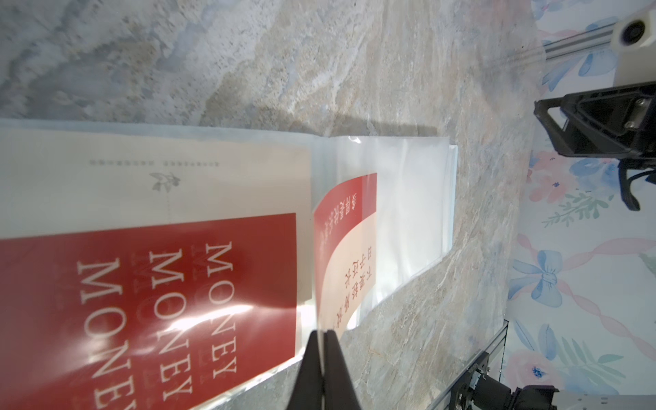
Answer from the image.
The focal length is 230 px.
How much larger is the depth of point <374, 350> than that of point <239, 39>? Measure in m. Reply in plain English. My estimate is 0.124 m.
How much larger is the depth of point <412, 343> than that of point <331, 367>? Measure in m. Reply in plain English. My estimate is 0.239 m.
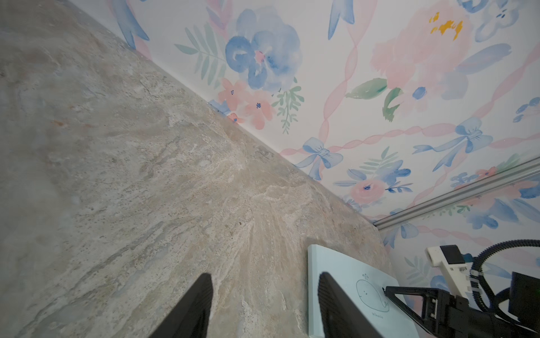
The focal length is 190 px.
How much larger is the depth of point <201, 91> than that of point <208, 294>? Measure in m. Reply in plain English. My estimate is 0.347 m.
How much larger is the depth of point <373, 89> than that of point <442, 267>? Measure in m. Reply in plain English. My estimate is 0.109 m.
